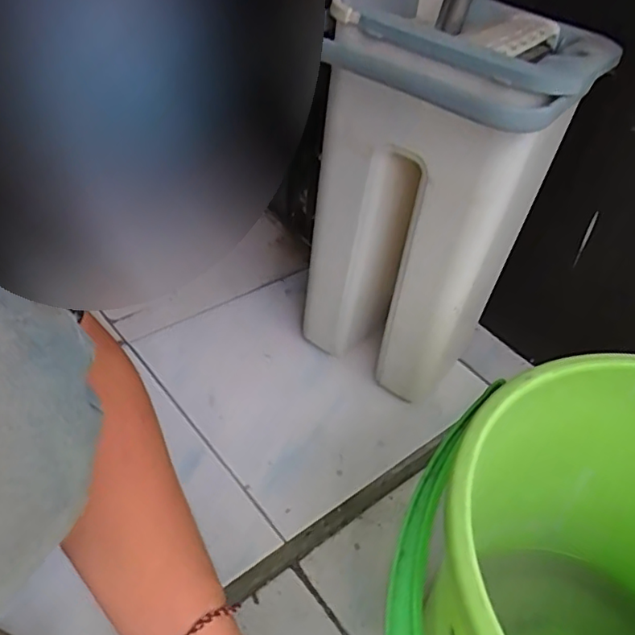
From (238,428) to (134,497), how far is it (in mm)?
281

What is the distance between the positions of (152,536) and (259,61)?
25.86 inches

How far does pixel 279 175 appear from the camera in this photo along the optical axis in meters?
0.85

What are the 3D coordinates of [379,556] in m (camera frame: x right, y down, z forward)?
(0.058, 0.223, 0.542)

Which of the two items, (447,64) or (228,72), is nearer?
(447,64)

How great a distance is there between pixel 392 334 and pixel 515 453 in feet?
0.72

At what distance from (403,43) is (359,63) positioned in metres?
0.04

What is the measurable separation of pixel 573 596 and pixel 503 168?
376 mm

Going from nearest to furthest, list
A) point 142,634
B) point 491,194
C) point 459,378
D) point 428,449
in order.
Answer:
point 142,634 → point 491,194 → point 428,449 → point 459,378

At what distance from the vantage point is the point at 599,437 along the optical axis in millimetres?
445

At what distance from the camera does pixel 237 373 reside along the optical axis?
66.3 centimetres

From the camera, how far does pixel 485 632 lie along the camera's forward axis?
0.841ft

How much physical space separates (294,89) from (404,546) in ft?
2.02

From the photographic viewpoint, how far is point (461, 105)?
0.41 metres

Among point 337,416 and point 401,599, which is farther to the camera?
point 337,416

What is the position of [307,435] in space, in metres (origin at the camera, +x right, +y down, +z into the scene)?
(-0.010, 0.121, 0.599)

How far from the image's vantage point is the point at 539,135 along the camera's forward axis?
407 mm

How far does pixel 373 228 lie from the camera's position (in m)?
0.56

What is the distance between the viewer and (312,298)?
656 millimetres

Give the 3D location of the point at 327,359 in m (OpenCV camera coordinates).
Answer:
(0.011, 0.049, 0.679)

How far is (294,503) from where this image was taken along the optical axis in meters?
0.54

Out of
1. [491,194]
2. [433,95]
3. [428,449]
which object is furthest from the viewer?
[428,449]

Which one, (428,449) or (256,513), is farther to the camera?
(428,449)
